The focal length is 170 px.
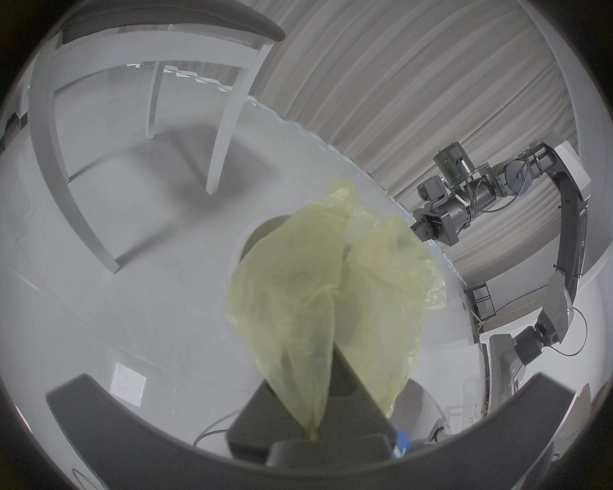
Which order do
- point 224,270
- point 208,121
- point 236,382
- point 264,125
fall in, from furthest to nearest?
point 264,125 → point 208,121 → point 224,270 → point 236,382

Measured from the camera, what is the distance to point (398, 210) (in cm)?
149.1

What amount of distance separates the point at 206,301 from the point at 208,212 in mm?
245

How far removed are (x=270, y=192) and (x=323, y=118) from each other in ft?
3.022

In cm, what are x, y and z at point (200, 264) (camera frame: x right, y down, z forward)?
(-25.2, 4.2, 34.8)

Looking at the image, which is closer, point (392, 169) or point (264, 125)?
point (264, 125)

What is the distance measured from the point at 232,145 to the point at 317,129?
810 mm

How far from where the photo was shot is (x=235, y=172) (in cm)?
54.6

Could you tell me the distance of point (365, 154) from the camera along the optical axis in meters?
1.229

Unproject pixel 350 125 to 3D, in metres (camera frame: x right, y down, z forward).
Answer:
(0.331, -0.919, 1.055)

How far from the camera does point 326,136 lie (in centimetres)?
115.1

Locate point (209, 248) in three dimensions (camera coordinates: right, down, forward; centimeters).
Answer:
(-24.4, 0.4, 37.9)

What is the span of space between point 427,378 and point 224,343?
0.933 meters

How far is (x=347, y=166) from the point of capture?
1.240m

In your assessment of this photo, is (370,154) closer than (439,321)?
No

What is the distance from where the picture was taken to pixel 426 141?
39.64 inches

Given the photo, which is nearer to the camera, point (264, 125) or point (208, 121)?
point (208, 121)

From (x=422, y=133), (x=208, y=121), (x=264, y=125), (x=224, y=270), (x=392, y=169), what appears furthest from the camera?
(x=392, y=169)

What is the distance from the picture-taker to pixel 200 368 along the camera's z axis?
244 millimetres

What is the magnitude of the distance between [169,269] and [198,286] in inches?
3.14

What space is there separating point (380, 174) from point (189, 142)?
4.642 feet

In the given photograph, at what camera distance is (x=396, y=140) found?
107.2 centimetres

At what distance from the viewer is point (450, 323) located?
1.064 m
